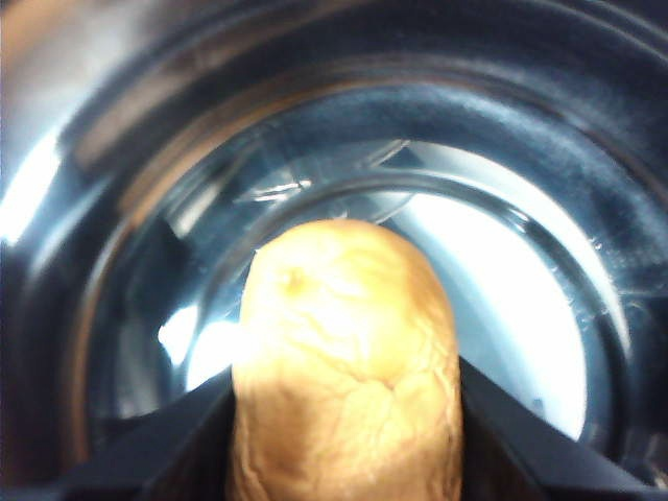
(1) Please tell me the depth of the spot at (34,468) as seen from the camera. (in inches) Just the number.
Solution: 4.4
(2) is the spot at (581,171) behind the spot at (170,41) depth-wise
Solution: Yes
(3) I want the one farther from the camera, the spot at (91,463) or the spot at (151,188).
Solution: spot at (151,188)
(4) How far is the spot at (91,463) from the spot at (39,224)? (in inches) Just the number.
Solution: 2.3
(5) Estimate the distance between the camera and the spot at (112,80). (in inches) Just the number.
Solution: 4.0
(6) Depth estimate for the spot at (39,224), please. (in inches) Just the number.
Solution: 4.1
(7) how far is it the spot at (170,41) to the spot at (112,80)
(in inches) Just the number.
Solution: 0.6
